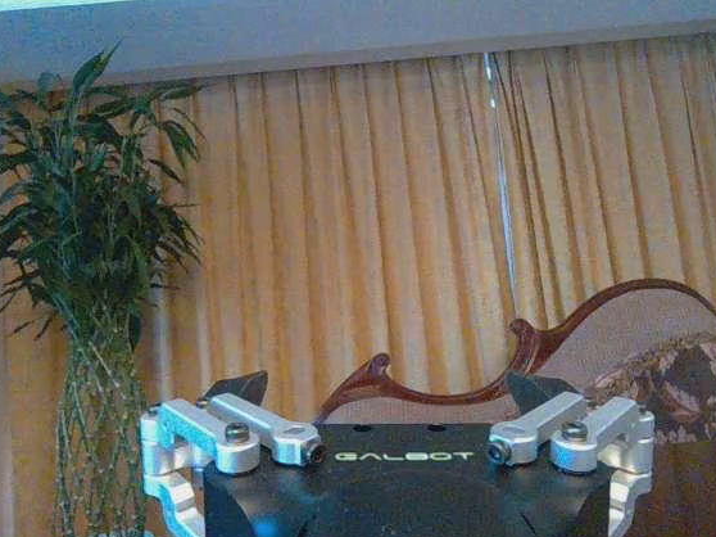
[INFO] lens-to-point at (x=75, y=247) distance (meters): 1.72
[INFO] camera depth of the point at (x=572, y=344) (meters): 1.95
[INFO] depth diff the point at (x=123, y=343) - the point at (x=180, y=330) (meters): -0.61
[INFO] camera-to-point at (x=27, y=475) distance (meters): 2.42
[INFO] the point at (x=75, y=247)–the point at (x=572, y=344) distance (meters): 1.85
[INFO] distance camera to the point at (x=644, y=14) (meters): 2.29
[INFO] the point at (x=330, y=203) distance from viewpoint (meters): 2.55
